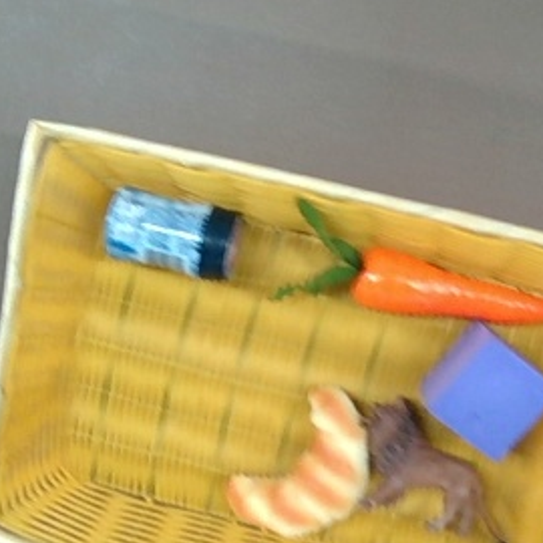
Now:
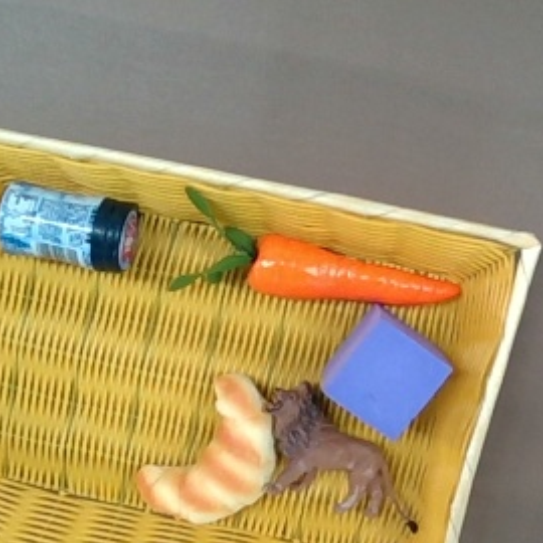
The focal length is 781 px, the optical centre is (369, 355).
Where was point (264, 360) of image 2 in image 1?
[361, 374]
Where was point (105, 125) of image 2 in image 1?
[211, 132]
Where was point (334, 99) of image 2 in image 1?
[444, 113]
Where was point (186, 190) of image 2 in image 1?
[297, 201]
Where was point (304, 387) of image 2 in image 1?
[401, 402]
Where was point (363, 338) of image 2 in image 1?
[469, 356]
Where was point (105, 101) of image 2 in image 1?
[213, 108]
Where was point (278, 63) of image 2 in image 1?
[389, 74]
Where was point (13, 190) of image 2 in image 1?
[122, 195]
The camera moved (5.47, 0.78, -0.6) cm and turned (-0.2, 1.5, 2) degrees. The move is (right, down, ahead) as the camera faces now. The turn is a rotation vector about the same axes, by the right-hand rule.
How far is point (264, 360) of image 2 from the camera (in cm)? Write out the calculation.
Match in image 1: (361, 374)
Lens distortion: small
Corrected for the turn = (361, 374) rotated by (0.2, -1.5, -2) degrees = (341, 372)
Shift in x = 341 - 264 = 77 px
Pixels from centre = 341 - 369 = -28 px
Depth = (focal length * move right - pixels from centre * move ahead) / shift = (781 * 5.47 - (-28) * (-0.6)) / 77 = (4272.07 - 16.8) / 77 = 4255.27 / 77 = 55.3 cm
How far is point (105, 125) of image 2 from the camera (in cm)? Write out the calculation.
Match in image 1: (211, 132)
Lens distortion: small
Corrected for the turn = (211, 132) rotated by (0.2, -1.5, -2) degrees = (182, 134)
Shift in x = 182 - 105 = 77 px
Pixels from centre = 182 - 369 = -187 px
Depth = (focal length * move right - pixels from centre * move ahead) / shift = (781 * 5.47 - (-187) * (-0.6)) / 77 = (4272.07 - 112.2) / 77 = 4159.87 / 77 = 54.0 cm
